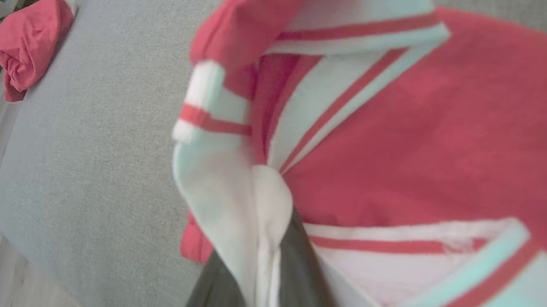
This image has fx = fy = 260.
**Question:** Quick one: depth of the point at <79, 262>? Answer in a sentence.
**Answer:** Its depth is about 23.6 centimetres.

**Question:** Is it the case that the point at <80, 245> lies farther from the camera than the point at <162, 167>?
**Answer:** Yes.

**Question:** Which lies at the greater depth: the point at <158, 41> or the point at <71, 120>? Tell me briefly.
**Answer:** Farther: the point at <71, 120>

